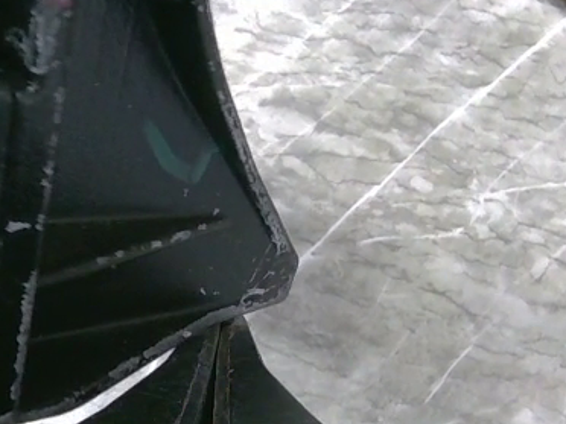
Measured from the camera, the spot at pixel [183, 239] is 11.1 cm away.
The segment joining the spot at pixel [183, 239] and the spot at pixel [139, 202] has a length of 1.5 cm.
The spot at pixel [49, 265] is more remote from the camera than the spot at pixel [0, 152] by 2.4 cm.
